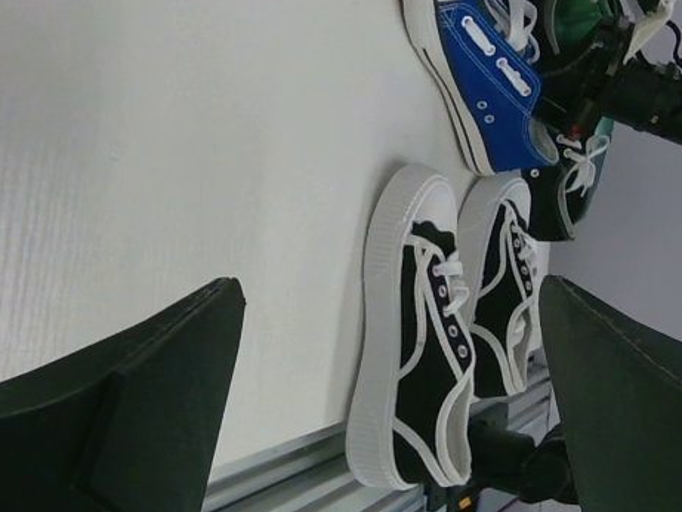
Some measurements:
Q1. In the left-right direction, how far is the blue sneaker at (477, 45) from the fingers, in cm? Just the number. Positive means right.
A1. +7.2

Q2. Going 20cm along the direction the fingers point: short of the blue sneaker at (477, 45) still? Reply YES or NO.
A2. YES.

